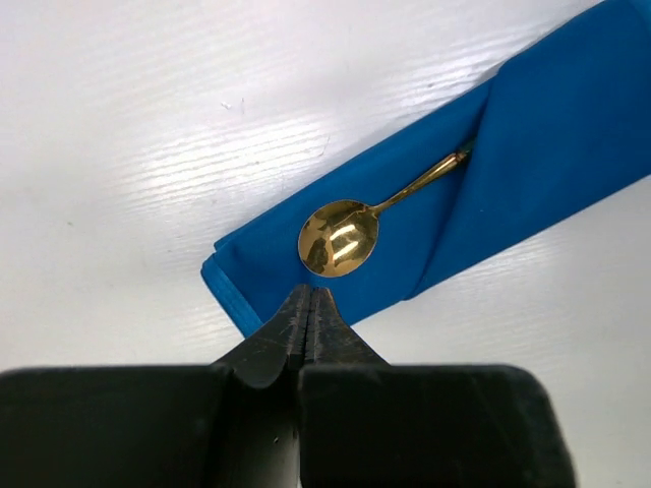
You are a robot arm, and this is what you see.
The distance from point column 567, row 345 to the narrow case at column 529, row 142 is 133 mm.
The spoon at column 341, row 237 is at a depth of 214 mm.
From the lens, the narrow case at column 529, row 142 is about 188 mm away.
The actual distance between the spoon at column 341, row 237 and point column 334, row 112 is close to 68 mm.
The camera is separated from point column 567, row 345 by 243 mm.
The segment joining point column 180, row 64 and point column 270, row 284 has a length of 127 mm.
